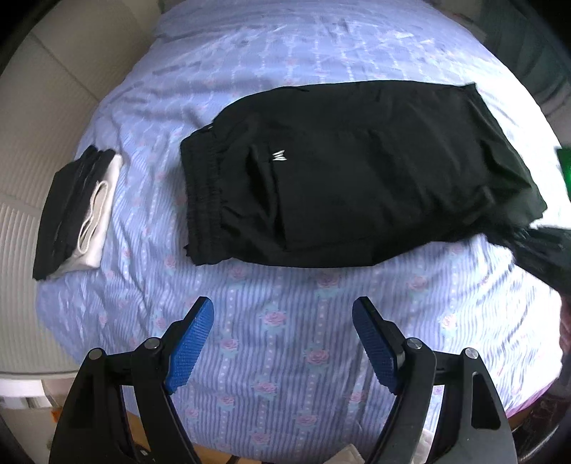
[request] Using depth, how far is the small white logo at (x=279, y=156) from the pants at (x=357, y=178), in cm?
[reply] approx 8.8 centimetres
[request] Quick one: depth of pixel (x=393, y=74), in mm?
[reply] Roughly 258 millimetres from the viewpoint.
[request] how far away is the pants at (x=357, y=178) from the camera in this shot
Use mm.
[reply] 217 millimetres.
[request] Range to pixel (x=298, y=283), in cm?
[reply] Around 22.4 centimetres.
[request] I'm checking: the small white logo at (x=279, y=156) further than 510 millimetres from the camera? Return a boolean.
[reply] false
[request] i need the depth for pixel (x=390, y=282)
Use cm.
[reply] I'd say 20.6 centimetres.
